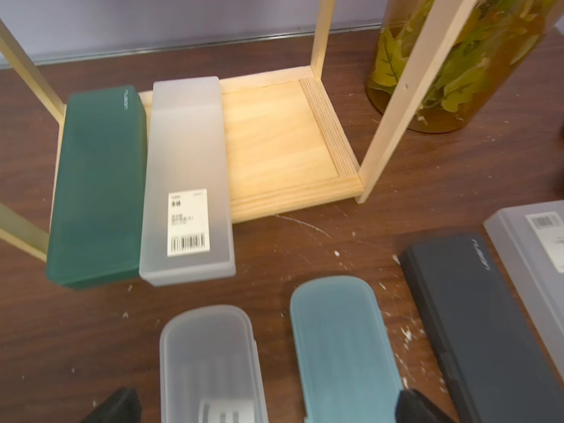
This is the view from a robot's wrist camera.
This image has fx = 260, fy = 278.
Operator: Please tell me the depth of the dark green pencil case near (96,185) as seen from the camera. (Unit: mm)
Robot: 222 mm
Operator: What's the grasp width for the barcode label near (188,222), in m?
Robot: 0.033 m
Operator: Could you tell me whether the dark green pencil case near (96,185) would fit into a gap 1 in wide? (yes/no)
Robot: no
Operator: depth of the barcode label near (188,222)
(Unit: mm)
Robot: 208 mm
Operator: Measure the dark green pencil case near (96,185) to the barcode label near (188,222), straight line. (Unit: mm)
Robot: 91 mm
